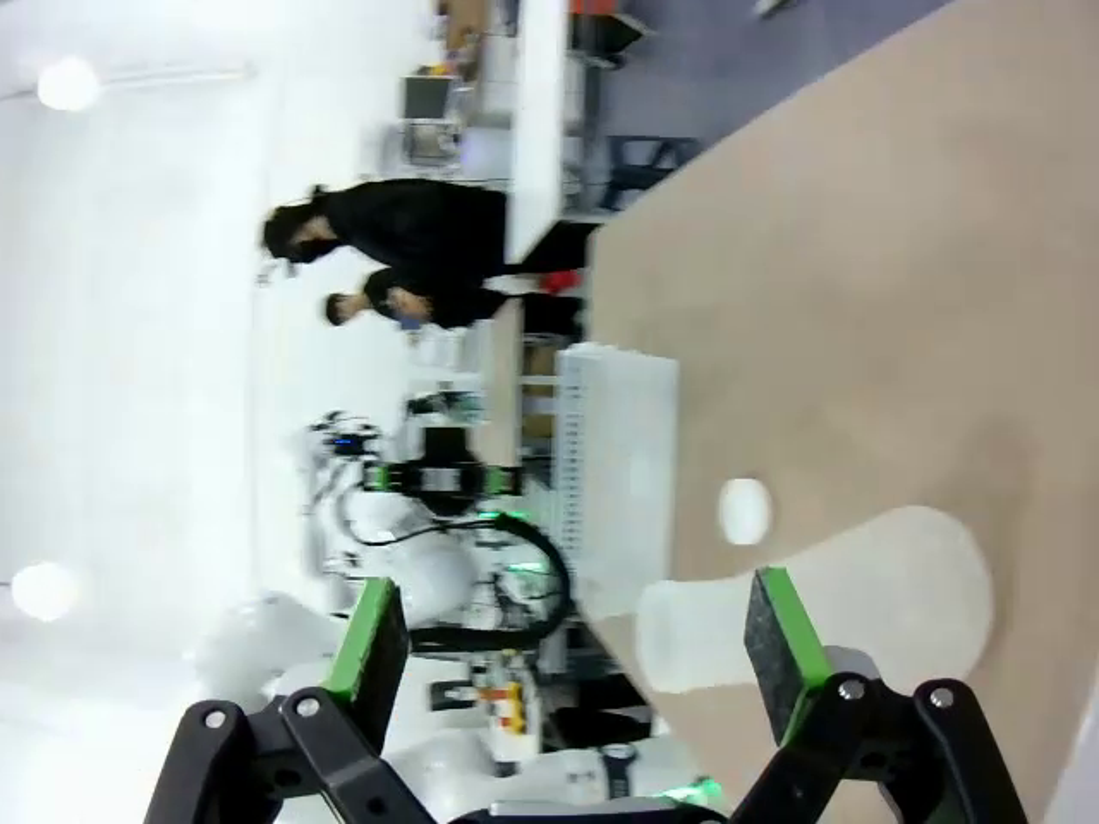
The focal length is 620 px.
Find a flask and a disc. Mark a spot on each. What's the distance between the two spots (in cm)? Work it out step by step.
Flask: at (825, 593), depth ≈ 24.3 cm
Disc: at (744, 507), depth ≈ 47.9 cm
Offset in the image plane ≈ 3.7 cm
Depth offset = 47.9 − 24.3 = 23.6 cm
Distance = √(offset in the image plane² + depth offset²) = √(3.7² + 23.6²) = 23.9 cm
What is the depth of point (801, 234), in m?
0.421
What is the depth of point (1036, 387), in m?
0.228
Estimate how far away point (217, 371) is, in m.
4.168
